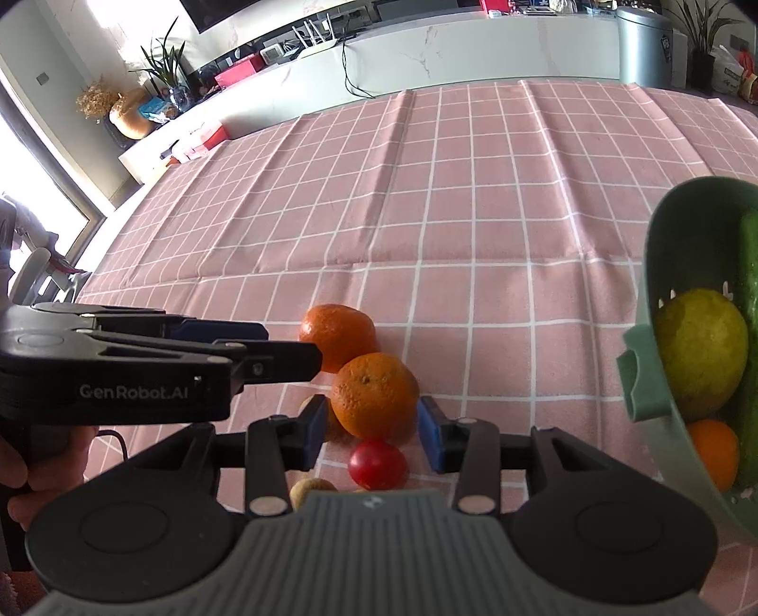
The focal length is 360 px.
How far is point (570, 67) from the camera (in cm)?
109.0
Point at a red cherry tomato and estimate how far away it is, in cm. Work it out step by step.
Position in the image: (377, 465)
Edges: (347, 465), (408, 465)
Apparent span = 408 − 347 = 61 px
Real span ≈ 3.0 cm
Distance from the camera = focal length × real span ÷ apparent span = 360 × 3.0 ÷ 61 = 17.7 cm
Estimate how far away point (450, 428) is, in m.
0.10
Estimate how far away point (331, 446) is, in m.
0.20
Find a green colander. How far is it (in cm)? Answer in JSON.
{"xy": [639, 397], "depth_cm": 8.7}
